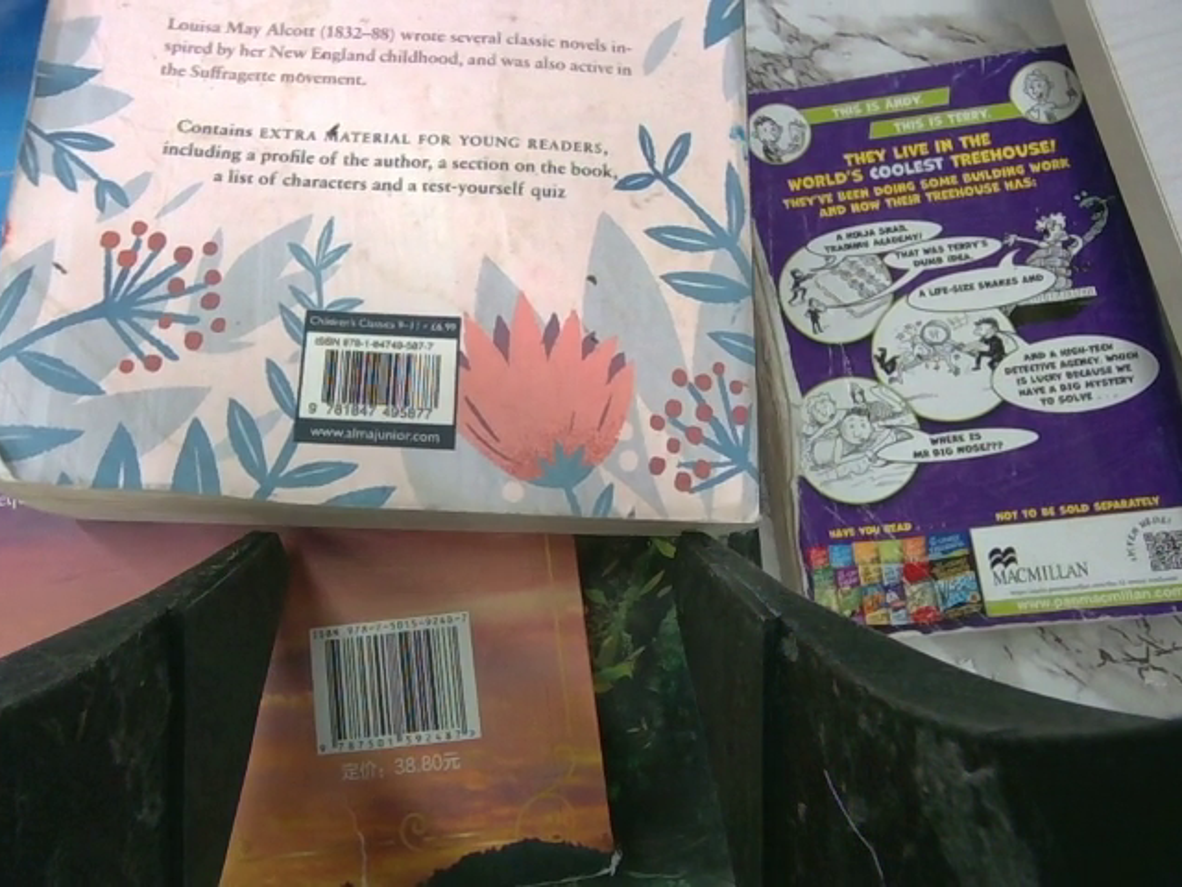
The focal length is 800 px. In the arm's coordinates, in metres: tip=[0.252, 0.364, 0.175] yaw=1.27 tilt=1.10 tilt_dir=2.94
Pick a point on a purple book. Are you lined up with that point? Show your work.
Purple book: pixel (996, 475)
Where the gripper would land if it went straight down: (473, 547)
Gap right in the image ≈ 0.141 m
Gap up in the image ≈ 0.030 m
Image right, in the arm's axes = (cos(yaw), sin(yaw)) = (cos(1.27), sin(1.27)) = (0.296, 0.955)
Image up, in the arm's axes = (-sin(yaw), cos(yaw)) = (-0.955, 0.296)
Move = gap right × image right + gap up × image up = 0.141 × (0.296, 0.955) + 0.030 × (-0.955, 0.296) = (0.013, 0.144) m
New position = tip + move = (0.252, 0.364) + (0.013, 0.144) = (0.265, 0.508) m
Length of the move = √(0.013² + 0.144²) = 0.145 m
Lined up (within 0.02 m)? 0.145 ≥ 0.02, so no
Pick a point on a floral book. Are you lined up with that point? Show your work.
Floral book: pixel (375, 276)
Where the gripper would land if it went straight down: (473, 547)
Gap right in the image ≈ -0.009 m
Gap up in the image ≈ 0.042 m
Image right, in the arm's axes = (cos(yaw), sin(yaw)) = (cos(1.27), sin(1.27)) = (0.296, 0.955)
Image up, in the arm's axes = (-sin(yaw), cos(yaw)) = (-0.955, 0.296)
Move = gap right × image right + gap up × image up = -0.009 × (0.296, 0.955) + 0.042 × (-0.955, 0.296) = (-0.043, 0.004) m
New position = tip + move = (0.252, 0.364) + (-0.043, 0.004) = (0.209, 0.368) m
Length of the move = √((-0.043)² + 0.004²) = 0.043 m
Lined up (within 0.02 m)? 0.043 ≥ 0.02, so no
